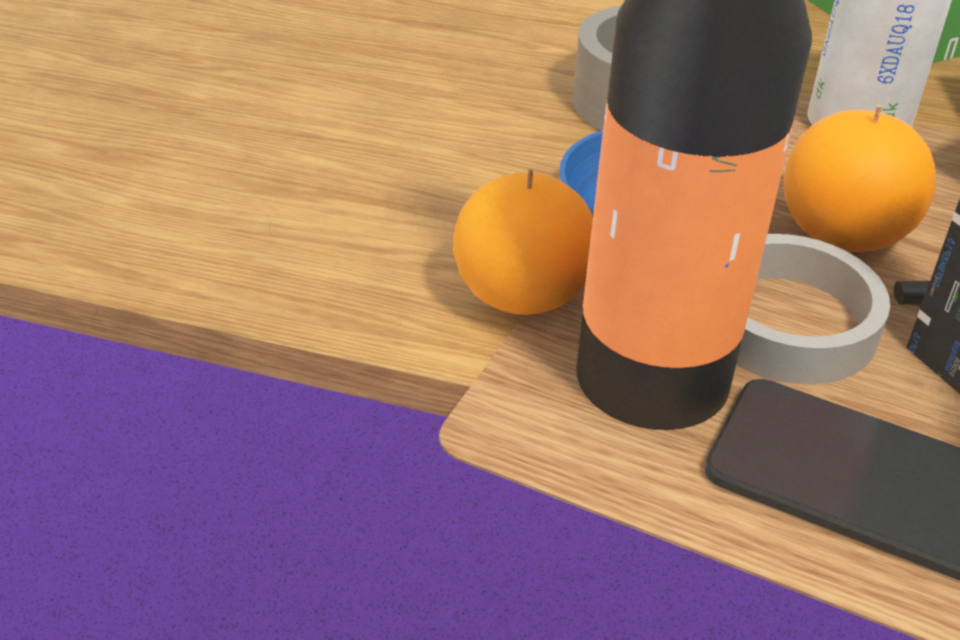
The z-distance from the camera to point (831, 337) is 56.3 cm.
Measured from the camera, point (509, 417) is 54.8 cm away.
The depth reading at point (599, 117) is 74.7 cm.
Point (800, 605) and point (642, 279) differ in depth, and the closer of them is point (642, 279).
